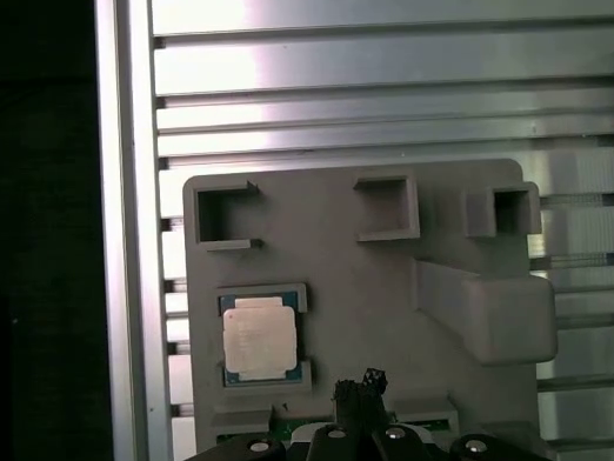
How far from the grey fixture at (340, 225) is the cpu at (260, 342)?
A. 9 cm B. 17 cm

A. 9 cm

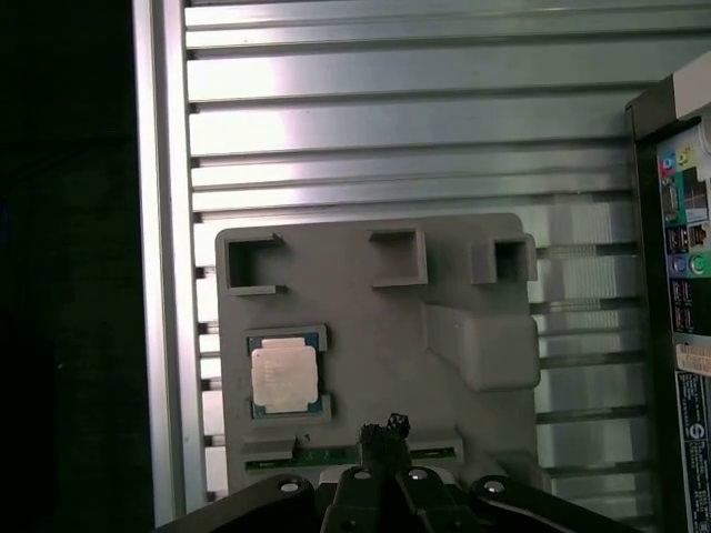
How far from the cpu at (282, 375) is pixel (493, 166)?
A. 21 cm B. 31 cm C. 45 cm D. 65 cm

A. 21 cm

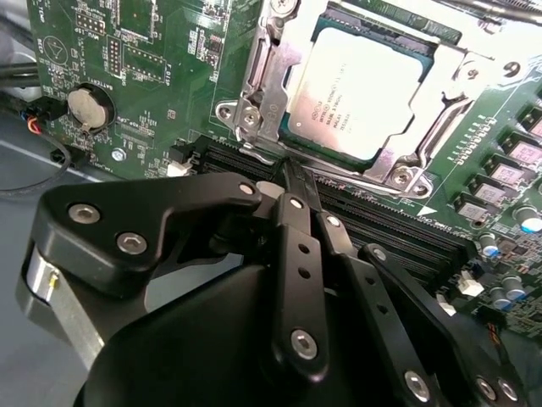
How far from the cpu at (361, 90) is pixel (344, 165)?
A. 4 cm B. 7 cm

A. 4 cm

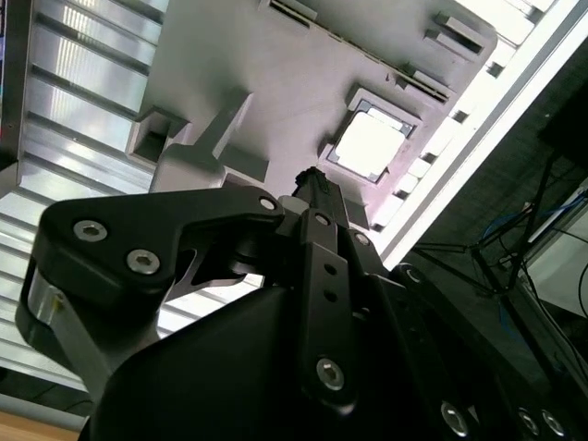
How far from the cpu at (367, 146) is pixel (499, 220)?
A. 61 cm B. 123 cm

B. 123 cm

